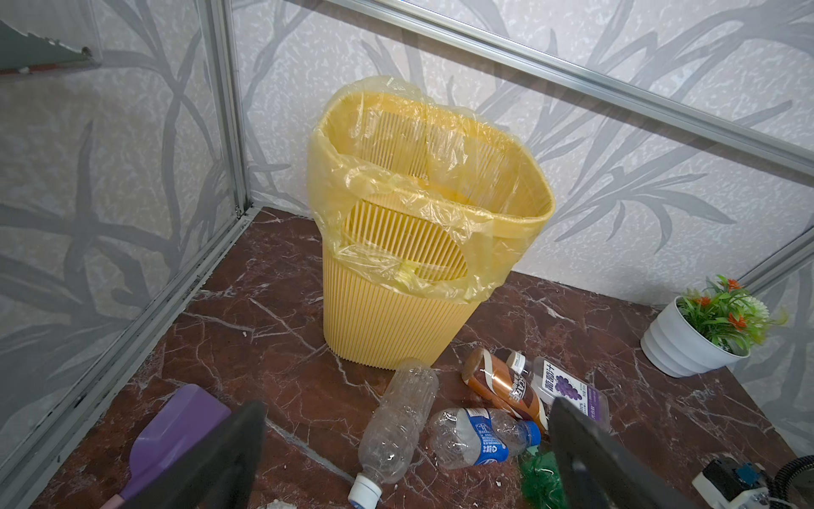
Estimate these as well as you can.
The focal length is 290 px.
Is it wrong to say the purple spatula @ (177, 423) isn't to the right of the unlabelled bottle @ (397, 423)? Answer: No
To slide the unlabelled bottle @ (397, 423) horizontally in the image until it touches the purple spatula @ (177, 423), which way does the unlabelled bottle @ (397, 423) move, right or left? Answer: Left
